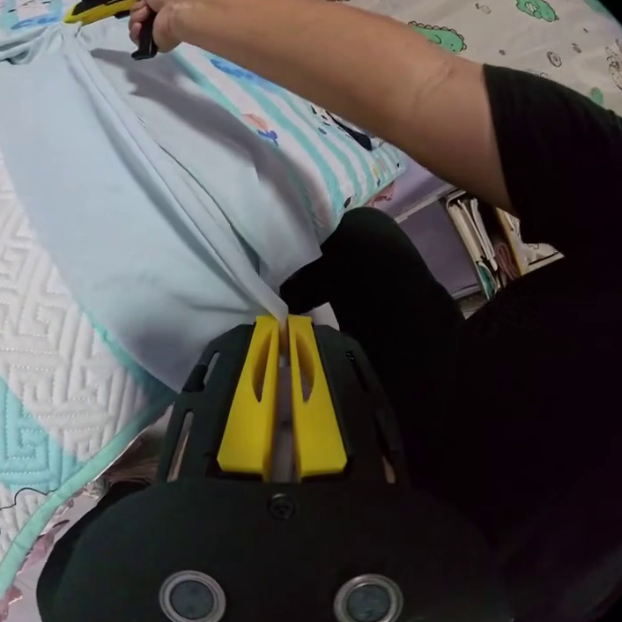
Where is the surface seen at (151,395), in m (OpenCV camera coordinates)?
(-0.150, 0.080, 0.196)

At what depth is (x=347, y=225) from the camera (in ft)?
1.791

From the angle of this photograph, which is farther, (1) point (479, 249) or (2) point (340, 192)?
(1) point (479, 249)

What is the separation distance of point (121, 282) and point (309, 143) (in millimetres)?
536

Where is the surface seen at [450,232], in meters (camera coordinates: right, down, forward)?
(0.689, -0.384, 1.082)

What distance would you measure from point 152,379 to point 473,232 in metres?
1.185

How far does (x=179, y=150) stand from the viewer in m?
0.247

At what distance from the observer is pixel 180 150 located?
0.247 m

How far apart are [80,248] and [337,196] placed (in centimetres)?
52.2

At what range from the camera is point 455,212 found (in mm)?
907

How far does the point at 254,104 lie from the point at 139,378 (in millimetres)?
578

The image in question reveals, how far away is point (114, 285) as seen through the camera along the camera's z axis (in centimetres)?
17.8

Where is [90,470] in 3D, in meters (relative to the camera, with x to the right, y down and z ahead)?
(-0.187, 0.139, 0.129)

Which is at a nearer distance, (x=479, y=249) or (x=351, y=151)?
(x=351, y=151)

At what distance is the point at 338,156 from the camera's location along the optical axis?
613 mm

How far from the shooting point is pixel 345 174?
60.7cm

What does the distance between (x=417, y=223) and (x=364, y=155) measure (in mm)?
512

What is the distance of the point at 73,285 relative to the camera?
0.148m

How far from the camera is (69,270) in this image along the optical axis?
150mm

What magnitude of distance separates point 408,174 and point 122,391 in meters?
1.556
